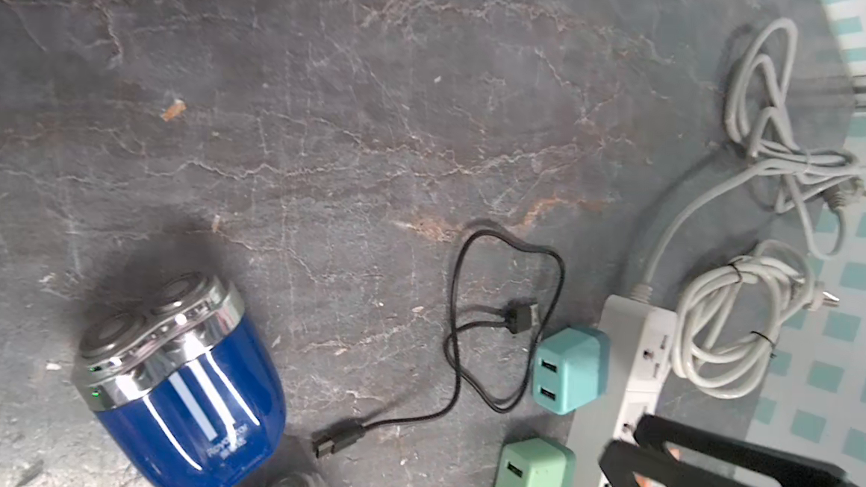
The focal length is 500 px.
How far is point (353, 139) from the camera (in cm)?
21.3
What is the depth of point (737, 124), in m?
0.407
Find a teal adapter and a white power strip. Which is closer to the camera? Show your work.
Teal adapter: pixel (568, 368), depth ≈ 30.0 cm
White power strip: pixel (638, 324), depth ≈ 33.6 cm
Depths: 30.0 < 33.6
Answer: teal adapter
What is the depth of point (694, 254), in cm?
42.3
